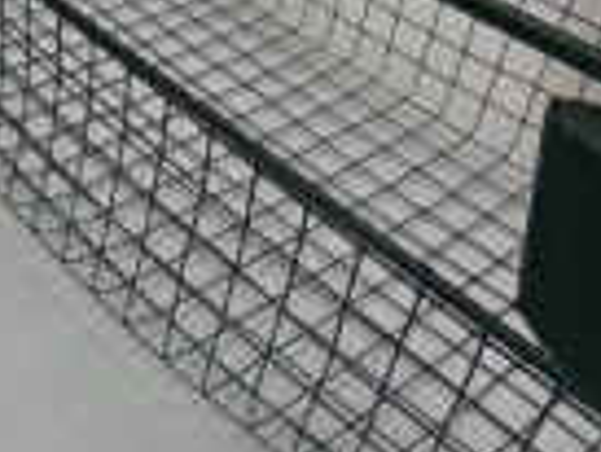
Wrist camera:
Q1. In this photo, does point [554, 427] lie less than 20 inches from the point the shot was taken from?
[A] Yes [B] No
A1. [A]

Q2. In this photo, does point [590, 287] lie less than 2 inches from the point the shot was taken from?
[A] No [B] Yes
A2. [A]

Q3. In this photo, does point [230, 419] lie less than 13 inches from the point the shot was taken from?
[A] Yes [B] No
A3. [A]

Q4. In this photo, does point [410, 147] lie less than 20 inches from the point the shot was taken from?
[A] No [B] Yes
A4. [B]

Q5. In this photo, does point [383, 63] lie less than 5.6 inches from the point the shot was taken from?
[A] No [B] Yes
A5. [A]

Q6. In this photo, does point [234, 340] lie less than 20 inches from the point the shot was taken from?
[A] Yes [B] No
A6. [A]

